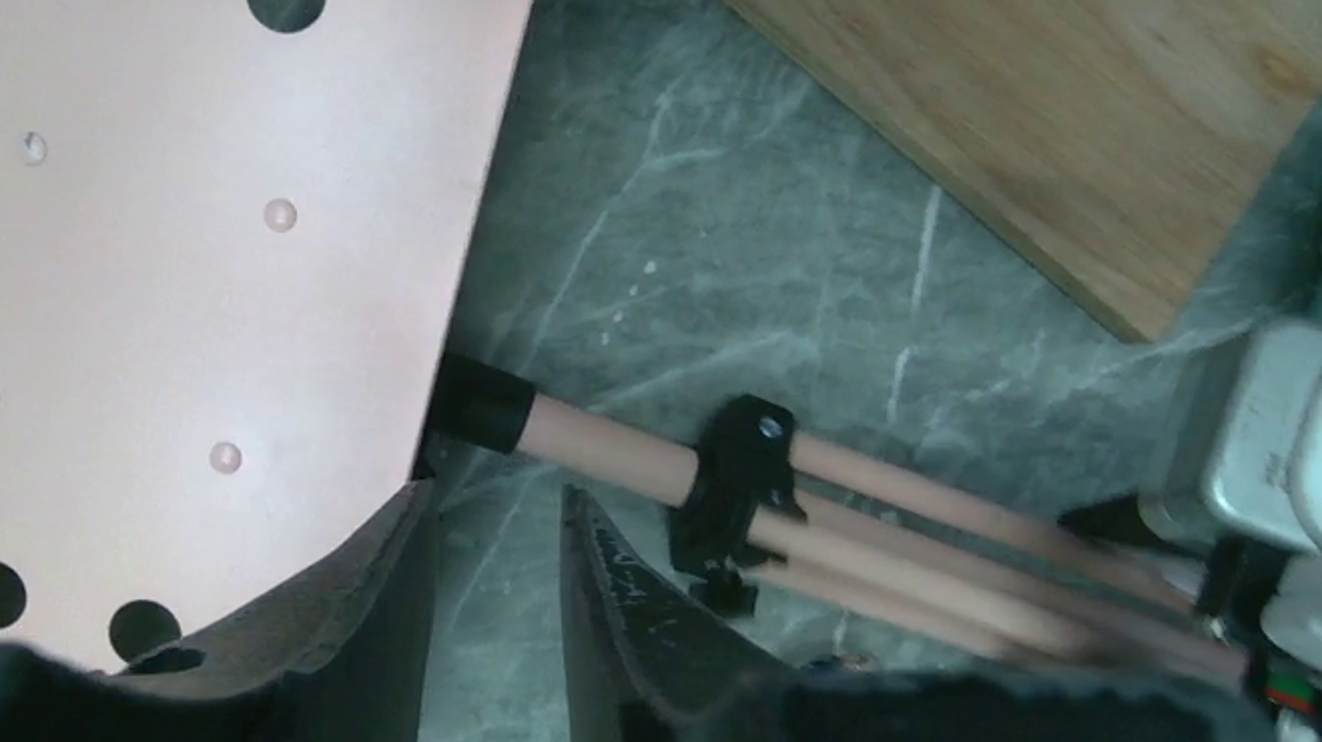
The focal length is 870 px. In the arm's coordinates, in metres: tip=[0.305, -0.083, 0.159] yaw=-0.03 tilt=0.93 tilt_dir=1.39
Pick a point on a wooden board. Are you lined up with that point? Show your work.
Wooden board: at (1088, 61)
Where the gripper would land if lowered straight down: (431, 466)
Offset right in the picture: about 0.233 m
Offset up in the picture: about 0.148 m
Picture right, in the arm's axes = (cos(yaw), sin(yaw)) = (cos(-0.03), sin(-0.03)) = (1.000, -0.030)
Picture up, in the arm's axes = (-sin(yaw), cos(yaw)) = (0.030, 1.000)
Move = offset right * picture right + offset up * picture up = 0.233 * (1.000, -0.030) + 0.148 * (0.030, 1.000) = (0.237, 0.141) m
Target = tip + move = (0.305, -0.083) + (0.237, 0.141) = (0.542, 0.058) m
Length of the move = sqrt(0.237^2 + 0.141^2) = 0.276 m
Lined up (within 0.02 m)? 0.276 >= 0.02, so no
